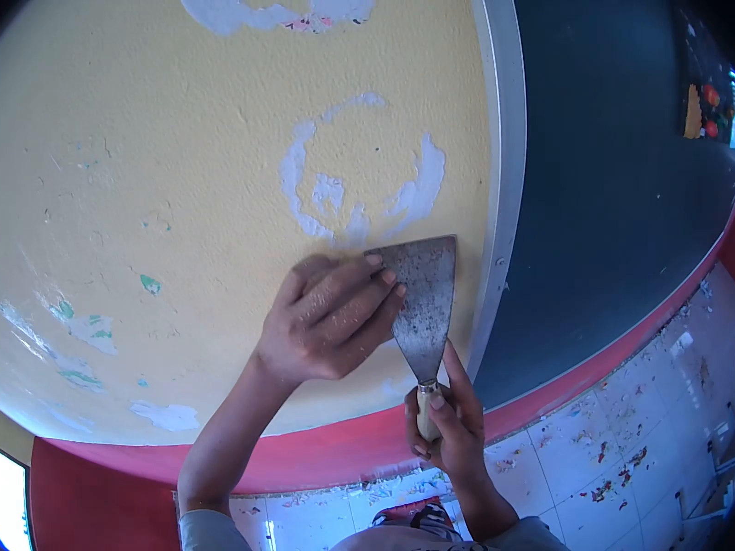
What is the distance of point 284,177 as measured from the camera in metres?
0.16

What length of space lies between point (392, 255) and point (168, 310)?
193 mm

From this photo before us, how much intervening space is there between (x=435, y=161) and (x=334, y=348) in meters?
0.14

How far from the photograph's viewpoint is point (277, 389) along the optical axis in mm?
219

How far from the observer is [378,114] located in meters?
0.14

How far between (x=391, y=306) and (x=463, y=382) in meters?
0.10

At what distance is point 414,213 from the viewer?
19.4cm

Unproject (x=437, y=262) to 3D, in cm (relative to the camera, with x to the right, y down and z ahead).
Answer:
(5.4, -1.1, 21.5)

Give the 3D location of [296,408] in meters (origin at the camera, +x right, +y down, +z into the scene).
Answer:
(-0.108, 0.204, 0.391)

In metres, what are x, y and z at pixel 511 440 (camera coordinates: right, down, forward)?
(0.898, 0.991, 1.351)

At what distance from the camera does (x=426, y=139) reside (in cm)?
15.8

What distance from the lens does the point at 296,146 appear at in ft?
0.47

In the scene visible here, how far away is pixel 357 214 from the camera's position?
0.605 ft

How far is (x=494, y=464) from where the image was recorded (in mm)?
1280

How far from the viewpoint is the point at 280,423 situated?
0.42 meters

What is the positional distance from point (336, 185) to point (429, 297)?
0.11m

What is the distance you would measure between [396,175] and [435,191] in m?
0.03

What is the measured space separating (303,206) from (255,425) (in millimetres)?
203
